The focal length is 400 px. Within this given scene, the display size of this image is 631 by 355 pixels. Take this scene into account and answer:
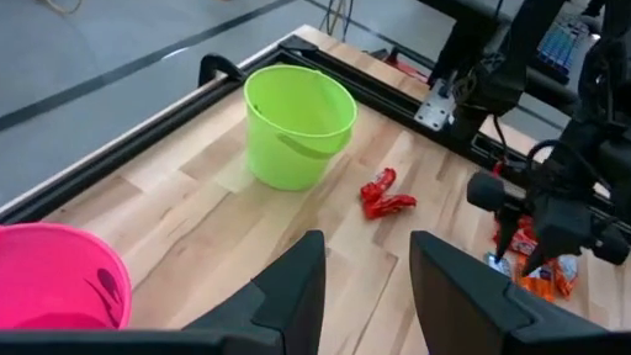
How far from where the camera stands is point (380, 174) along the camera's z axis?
61.4 cm

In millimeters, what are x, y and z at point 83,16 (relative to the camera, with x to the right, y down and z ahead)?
(-1263, -877, 2212)

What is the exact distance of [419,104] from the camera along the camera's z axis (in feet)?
2.492

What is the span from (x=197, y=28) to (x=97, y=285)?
2337 mm

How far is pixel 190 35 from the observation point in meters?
2.331

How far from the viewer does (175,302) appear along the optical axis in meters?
0.411

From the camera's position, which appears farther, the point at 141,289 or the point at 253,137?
the point at 253,137

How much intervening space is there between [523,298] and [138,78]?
2.150 m

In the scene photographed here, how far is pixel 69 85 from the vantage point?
1.812 meters

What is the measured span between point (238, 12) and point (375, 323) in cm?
261.1

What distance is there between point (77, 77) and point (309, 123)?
171.0 cm

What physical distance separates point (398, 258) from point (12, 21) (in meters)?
2.391

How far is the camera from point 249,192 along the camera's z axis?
1.747 ft

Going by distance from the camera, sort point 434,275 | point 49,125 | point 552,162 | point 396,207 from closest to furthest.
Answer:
point 434,275 < point 552,162 < point 396,207 < point 49,125

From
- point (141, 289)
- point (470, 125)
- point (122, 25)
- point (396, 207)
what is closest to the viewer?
point (141, 289)

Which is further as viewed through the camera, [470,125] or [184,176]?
[470,125]

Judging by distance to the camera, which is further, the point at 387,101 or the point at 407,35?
the point at 407,35

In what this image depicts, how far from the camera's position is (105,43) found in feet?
6.868

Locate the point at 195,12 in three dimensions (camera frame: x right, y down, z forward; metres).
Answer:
(-0.749, -1.031, 2.524)

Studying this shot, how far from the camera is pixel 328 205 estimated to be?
0.550 m

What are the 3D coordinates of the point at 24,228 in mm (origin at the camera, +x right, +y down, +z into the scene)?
(-220, 39, 309)

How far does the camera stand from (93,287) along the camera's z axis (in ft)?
1.148

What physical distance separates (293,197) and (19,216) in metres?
0.301
